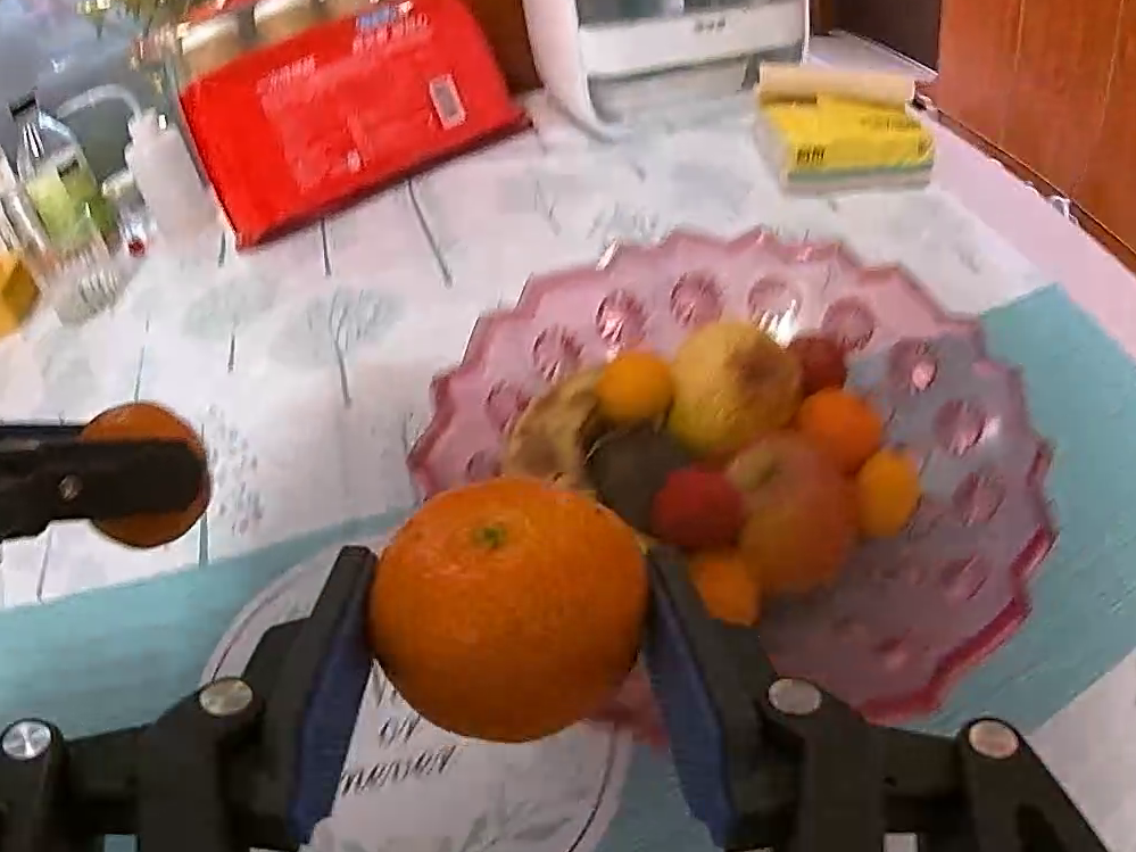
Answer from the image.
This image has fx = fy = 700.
[request] In terms of distance to the camera, which is greater: the orange at (507, 596) or the pink plate?
[reply] The pink plate.
[request] For my lab report, what is the width of the orange at (507, 596)?
[reply] 4.4 cm.
[request] How far is the red package at (306, 124) from where the picture was taken?
[reply] 55.1 cm.
